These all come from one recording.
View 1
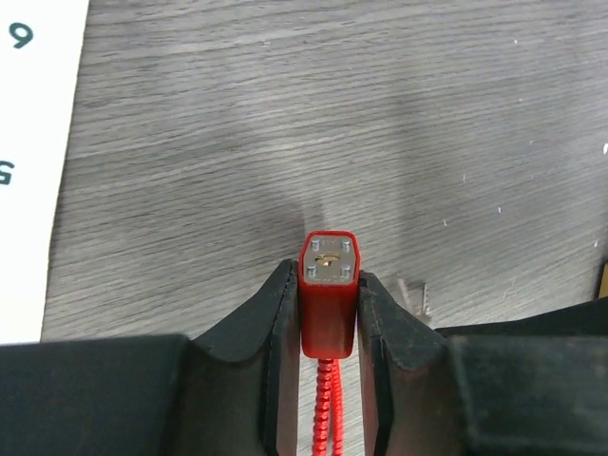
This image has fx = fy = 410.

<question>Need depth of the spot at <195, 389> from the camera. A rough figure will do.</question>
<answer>0.04 metres</answer>
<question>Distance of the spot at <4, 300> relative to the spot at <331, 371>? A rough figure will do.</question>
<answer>0.10 metres</answer>
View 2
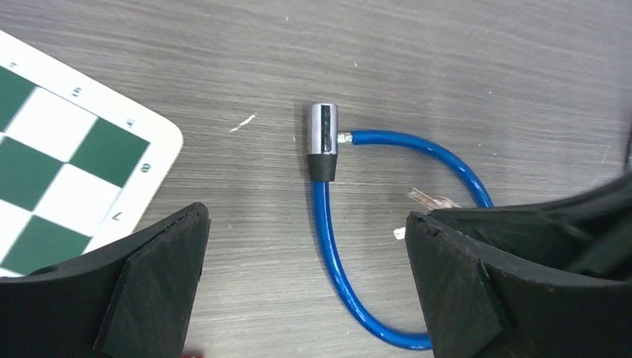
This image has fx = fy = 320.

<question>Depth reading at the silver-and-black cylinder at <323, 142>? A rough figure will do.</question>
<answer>0.25 metres</answer>
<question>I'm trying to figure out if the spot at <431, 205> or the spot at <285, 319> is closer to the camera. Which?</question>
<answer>the spot at <285, 319></answer>
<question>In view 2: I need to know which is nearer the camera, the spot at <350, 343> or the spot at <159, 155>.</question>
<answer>the spot at <159, 155></answer>
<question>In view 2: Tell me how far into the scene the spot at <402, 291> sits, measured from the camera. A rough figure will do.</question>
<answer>0.29 metres</answer>
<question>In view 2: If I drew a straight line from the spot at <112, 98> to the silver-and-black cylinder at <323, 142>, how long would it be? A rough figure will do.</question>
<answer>0.15 metres</answer>
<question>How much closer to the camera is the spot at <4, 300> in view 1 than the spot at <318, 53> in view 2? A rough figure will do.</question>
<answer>0.14 metres</answer>
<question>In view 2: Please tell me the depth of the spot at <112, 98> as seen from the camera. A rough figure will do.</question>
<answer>0.22 metres</answer>
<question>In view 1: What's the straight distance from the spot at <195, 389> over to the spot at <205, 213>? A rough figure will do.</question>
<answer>0.12 metres</answer>
